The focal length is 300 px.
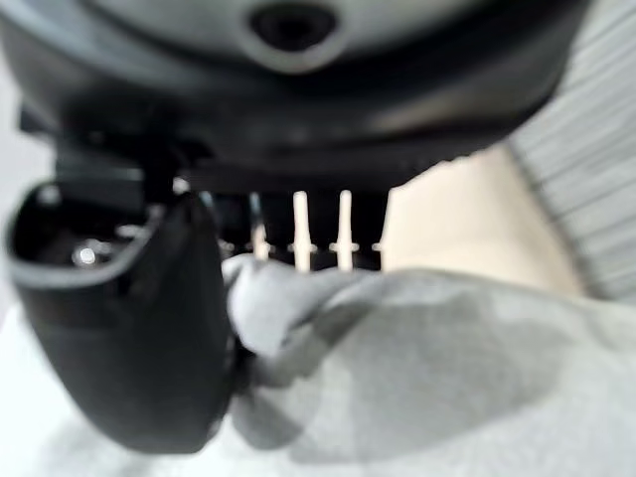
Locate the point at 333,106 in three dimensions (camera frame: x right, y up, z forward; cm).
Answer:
(0.3, 2.4, 5.1)

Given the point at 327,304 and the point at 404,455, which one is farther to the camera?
the point at 327,304

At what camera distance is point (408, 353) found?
10.5 centimetres

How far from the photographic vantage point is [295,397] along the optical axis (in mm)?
101

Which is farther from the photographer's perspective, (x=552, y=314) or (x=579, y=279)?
(x=579, y=279)

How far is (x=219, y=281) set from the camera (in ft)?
0.279

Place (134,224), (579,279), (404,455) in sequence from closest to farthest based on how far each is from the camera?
(134,224), (404,455), (579,279)

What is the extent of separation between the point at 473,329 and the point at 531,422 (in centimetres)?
3.0

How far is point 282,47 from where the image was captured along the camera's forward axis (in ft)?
0.155

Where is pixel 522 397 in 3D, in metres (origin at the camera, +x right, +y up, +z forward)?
(0.065, -0.047, 0.095)

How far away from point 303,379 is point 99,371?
5.9 centimetres

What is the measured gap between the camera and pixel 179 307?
0.240 feet

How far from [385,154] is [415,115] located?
0.036 ft

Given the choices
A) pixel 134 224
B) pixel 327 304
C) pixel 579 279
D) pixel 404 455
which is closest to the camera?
pixel 134 224

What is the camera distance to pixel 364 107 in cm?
5.2

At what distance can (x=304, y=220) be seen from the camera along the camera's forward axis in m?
0.132

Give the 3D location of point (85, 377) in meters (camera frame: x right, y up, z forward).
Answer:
(-0.056, -0.031, 0.072)

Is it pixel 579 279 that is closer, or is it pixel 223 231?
pixel 223 231

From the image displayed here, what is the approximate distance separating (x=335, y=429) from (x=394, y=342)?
34 mm

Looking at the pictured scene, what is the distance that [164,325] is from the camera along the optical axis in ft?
0.234

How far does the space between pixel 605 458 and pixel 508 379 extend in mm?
30

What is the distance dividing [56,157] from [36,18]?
28 mm

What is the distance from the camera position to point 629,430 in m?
0.084
